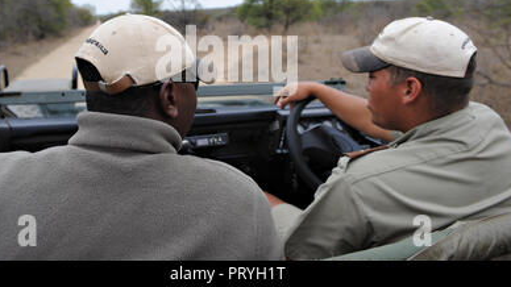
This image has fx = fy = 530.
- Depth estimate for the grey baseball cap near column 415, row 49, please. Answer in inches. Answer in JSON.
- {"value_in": 40.9}
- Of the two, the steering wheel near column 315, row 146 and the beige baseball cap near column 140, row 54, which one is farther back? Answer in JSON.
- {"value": "steering wheel"}
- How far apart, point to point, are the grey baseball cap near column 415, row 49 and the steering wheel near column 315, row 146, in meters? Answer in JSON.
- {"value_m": 0.400}
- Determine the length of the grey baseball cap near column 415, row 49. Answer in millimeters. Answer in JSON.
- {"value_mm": 258}
